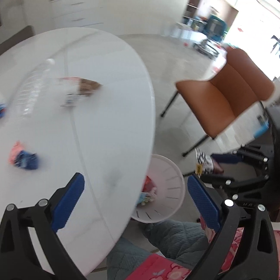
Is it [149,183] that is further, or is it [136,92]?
[149,183]

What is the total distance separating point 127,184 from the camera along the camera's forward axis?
22.6cm

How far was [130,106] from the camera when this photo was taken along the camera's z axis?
29.3 centimetres

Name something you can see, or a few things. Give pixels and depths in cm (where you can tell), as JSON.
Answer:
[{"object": "white table", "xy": [99, 121], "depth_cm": 26.7}, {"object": "orange chair", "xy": [224, 94], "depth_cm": 85.2}, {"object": "white bin", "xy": [168, 194], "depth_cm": 54.1}, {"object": "blue-and-pink crumpled scrap", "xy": [24, 158], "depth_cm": 17.9}, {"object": "clear bottle", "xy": [30, 90]}]

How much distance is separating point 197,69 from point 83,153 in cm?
215.0

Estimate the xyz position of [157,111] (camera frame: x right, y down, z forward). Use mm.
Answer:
(168, -268, 1244)

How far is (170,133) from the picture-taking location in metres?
1.173

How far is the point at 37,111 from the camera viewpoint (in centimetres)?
25.2

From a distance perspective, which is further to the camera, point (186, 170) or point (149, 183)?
point (186, 170)

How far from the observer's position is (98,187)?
8.46 inches

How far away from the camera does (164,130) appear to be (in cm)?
117.3

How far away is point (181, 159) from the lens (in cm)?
108.9

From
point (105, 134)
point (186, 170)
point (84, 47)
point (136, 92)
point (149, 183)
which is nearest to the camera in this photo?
point (105, 134)

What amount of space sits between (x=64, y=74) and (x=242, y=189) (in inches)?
18.78

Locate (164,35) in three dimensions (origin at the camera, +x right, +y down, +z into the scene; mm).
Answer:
(535, -2162, 2093)

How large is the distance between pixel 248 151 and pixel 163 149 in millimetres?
922

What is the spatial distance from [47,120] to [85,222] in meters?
0.233

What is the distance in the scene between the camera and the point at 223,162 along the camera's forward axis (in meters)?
0.199
